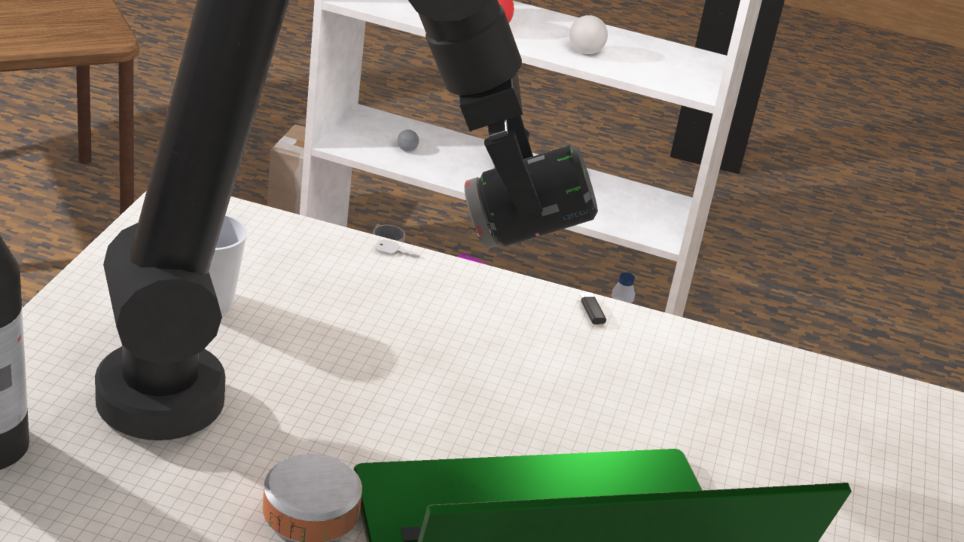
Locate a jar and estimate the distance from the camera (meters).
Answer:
[553,193], 1.323 meters

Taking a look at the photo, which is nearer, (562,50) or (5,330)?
(5,330)

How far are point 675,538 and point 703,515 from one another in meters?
0.034

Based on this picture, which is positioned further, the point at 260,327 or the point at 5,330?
the point at 260,327

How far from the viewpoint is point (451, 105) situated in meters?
3.686

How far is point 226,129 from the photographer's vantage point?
1.180 meters

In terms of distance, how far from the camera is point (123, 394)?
1.306 m

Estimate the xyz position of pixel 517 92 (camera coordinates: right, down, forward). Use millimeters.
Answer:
(31, -159, 1270)

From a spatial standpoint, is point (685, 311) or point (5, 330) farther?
point (685, 311)

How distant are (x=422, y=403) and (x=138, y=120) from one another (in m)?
2.190

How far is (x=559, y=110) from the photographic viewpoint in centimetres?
374.2

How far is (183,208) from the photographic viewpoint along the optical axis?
1210mm

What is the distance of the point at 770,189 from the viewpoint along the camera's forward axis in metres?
3.524

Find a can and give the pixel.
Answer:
(312,498)

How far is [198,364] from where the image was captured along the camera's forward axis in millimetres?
1339

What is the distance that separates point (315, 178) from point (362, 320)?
4.370 feet

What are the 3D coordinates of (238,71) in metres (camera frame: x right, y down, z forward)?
(-0.197, -0.162, 1.154)

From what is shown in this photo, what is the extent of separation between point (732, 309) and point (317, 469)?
1917 millimetres

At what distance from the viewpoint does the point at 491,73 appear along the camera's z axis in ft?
4.098
